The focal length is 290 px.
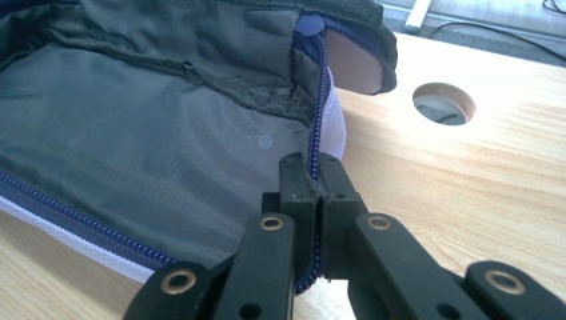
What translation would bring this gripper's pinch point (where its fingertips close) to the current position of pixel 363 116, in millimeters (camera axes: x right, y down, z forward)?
(57, -41, 121)

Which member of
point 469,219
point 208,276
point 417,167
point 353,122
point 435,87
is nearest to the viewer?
point 208,276

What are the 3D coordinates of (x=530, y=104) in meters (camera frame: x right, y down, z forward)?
(0.201, -0.045, 0.234)

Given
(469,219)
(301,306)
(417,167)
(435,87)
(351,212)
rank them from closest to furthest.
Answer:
(351,212)
(301,306)
(469,219)
(417,167)
(435,87)

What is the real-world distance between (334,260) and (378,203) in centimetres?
12.1

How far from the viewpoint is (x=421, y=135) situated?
0.220m

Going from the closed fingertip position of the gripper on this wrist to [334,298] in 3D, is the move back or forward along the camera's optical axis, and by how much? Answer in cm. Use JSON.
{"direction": "forward", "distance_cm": 4.7}

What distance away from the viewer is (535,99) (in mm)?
236

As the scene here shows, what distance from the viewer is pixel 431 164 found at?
0.673 feet

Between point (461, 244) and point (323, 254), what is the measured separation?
0.136m

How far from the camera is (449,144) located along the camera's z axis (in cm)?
21.4

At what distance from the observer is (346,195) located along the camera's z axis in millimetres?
79

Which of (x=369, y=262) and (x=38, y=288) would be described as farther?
(x=38, y=288)

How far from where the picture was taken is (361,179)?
201 mm

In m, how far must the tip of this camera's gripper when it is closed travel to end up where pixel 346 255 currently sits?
0.040

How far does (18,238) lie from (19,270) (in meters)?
0.022

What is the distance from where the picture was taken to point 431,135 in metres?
0.220

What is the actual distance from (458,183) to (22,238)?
0.288 m

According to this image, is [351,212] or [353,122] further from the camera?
[353,122]

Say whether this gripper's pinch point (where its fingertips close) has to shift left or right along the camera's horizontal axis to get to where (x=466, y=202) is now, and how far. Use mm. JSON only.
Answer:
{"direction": "right", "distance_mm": 111}

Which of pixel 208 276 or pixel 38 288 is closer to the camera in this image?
pixel 208 276

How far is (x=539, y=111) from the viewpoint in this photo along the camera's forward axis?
0.751 ft

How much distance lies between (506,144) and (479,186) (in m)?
0.047

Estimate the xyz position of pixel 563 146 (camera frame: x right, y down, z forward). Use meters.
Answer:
(0.205, -0.010, 0.210)

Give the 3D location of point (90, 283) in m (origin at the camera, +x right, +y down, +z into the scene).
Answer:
(-0.111, 0.072, 0.167)

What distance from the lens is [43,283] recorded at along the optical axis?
0.168 meters

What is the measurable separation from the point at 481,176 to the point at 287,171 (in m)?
0.170
